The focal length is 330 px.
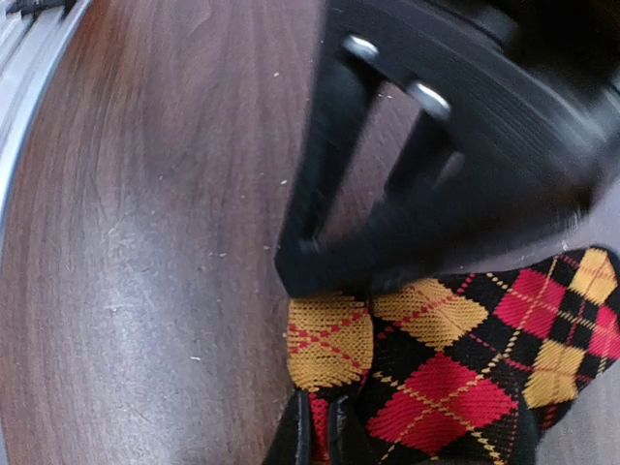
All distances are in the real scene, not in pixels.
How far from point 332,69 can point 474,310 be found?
106 mm

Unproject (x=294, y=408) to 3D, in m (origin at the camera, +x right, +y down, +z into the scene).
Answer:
(-0.006, 0.048, 0.080)

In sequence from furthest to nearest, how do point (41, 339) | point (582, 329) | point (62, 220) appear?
point (582, 329) → point (62, 220) → point (41, 339)

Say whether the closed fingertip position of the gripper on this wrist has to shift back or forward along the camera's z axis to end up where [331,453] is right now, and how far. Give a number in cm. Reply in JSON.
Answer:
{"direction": "back", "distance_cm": 2.7}

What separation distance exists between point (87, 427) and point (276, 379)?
70 mm

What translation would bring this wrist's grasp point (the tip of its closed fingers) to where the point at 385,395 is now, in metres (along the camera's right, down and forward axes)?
(0.021, -0.002, 0.002)

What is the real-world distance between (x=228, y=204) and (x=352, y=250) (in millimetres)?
71

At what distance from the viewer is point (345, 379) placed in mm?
86

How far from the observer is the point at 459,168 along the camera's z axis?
0.044 metres

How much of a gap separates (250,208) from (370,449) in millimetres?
94

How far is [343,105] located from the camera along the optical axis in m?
0.069

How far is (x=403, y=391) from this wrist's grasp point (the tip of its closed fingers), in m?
0.027

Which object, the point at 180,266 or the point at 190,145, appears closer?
the point at 180,266

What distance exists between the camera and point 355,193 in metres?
0.139

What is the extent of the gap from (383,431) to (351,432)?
3.0 centimetres

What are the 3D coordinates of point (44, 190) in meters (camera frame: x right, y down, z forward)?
(-0.117, -0.017, 0.108)

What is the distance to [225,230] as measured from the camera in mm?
120

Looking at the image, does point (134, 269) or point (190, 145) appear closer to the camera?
point (134, 269)

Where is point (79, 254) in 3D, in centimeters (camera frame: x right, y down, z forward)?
(-8.9, 0.9, 10.2)

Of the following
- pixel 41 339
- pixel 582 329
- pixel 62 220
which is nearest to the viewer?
pixel 41 339

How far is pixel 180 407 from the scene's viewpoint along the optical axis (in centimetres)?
9.0

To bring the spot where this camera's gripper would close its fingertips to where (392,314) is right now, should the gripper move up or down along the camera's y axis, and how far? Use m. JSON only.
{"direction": "up", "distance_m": 0.026}

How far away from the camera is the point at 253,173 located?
0.133 metres

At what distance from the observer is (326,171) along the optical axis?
76 mm

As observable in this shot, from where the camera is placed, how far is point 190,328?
0.102 metres

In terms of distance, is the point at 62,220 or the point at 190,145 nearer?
the point at 62,220

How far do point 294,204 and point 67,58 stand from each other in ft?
0.609
